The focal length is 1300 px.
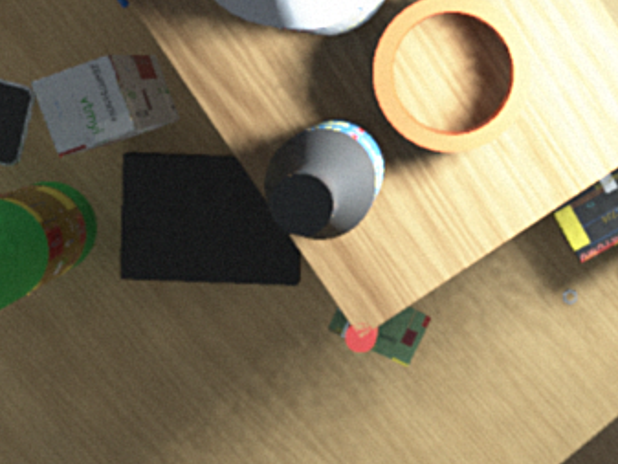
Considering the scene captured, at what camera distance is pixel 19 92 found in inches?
49.37

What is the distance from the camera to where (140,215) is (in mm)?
1238

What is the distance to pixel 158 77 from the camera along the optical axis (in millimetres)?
1222

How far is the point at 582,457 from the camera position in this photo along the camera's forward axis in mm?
2161

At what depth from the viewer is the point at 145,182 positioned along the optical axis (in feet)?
4.046

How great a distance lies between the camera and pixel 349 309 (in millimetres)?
858

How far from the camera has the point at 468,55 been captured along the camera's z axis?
2.718 ft
